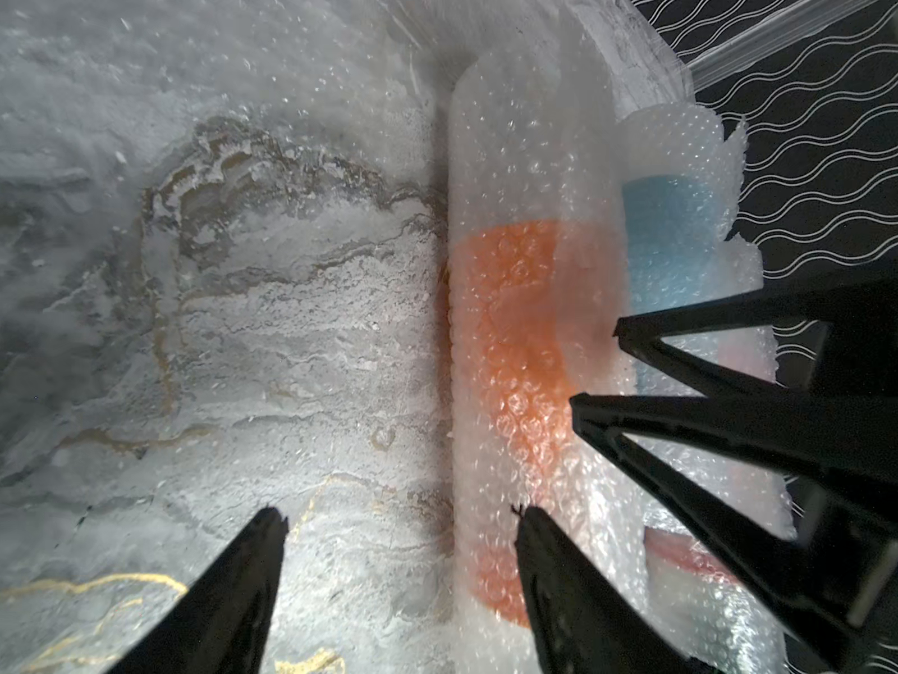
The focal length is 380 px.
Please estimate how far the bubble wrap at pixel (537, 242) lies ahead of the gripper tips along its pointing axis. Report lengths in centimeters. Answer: About 11.7 centimeters
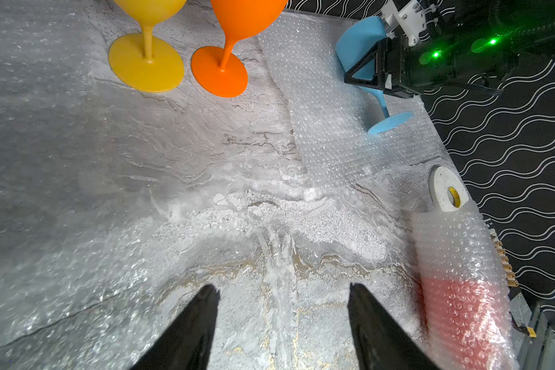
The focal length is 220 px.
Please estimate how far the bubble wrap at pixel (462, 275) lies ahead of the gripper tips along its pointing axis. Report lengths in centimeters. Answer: About 14.2 centimeters
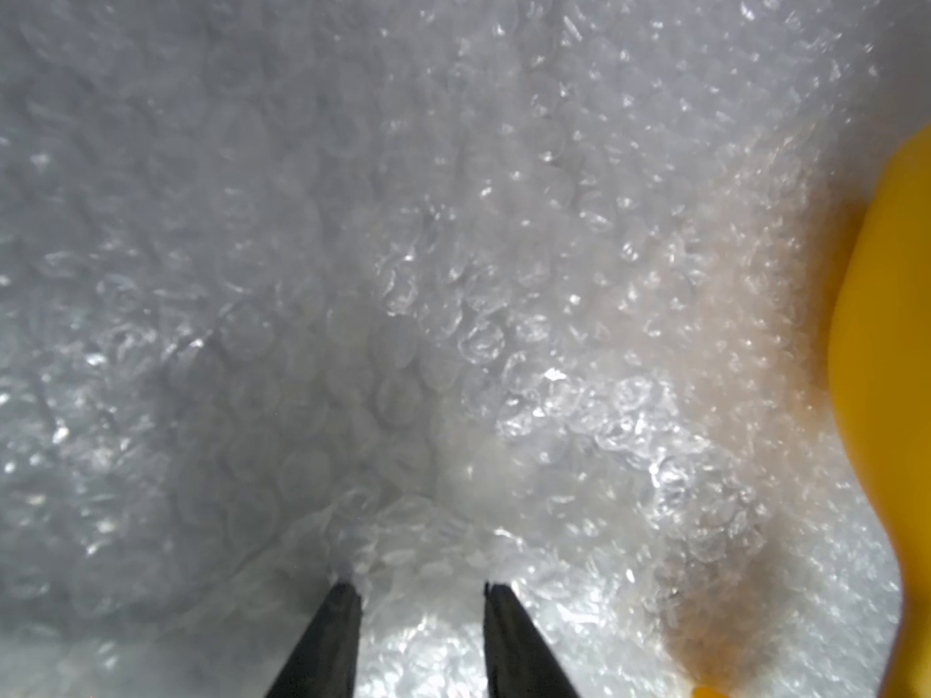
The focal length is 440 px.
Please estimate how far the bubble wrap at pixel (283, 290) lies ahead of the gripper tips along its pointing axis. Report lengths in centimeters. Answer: About 1.8 centimeters
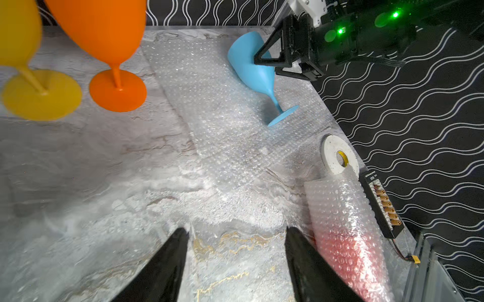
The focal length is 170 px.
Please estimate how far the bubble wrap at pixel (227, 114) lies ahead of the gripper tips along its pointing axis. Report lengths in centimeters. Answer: About 26.6 centimeters
